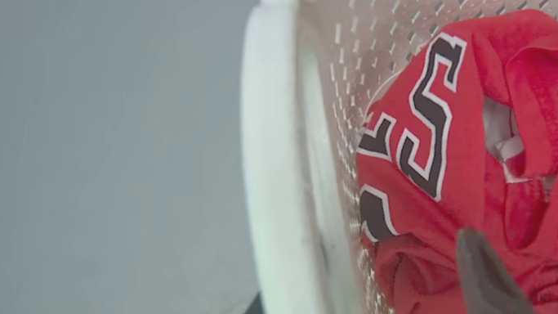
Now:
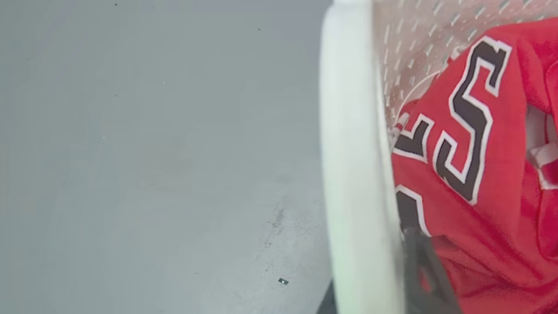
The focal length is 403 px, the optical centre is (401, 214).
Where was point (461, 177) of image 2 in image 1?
[424, 173]
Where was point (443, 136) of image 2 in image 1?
[405, 133]
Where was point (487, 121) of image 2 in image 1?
[446, 117]
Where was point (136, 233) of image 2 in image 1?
[108, 246]
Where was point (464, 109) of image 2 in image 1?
[424, 105]
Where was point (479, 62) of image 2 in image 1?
[437, 58]
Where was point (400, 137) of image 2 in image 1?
[364, 136]
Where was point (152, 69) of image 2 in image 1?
[117, 81]
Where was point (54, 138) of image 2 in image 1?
[21, 154]
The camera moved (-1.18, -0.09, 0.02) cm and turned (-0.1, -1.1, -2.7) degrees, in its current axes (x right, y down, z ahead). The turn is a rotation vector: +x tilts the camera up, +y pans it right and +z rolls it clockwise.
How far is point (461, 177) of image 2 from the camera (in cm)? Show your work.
Match in image 1: (424, 173)
Lens distortion: small
With the camera's turn undone = (424, 173) rotated by (0.1, 1.1, 2.7) degrees = (434, 174)
Disparity in x = 434 - 461 = -27 px
Pixels from centre = 434 - 401 = 33 px
Depth = (focal length × move right - pixels from centre × move ahead) / disparity = (403 × (-1.18) - 33 × 0.02) / (-27) = (-475.54 - 0.66) / (-27) = -476.2 / (-27) = 17.6 cm
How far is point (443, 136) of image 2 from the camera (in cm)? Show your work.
Match in image 1: (405, 133)
Lens distortion: small
With the camera's turn undone = (405, 133) rotated by (0.1, 1.1, 2.7) degrees = (417, 133)
Disparity in x = 417 - 443 = -26 px
Pixels from centre = 417 - 401 = 16 px
Depth = (focal length × move right - pixels from centre × move ahead) / disparity = (403 × (-1.18) - 16 × 0.02) / (-26) = (-475.54 - 0.32) / (-26) = -475.86 / (-26) = 18.3 cm
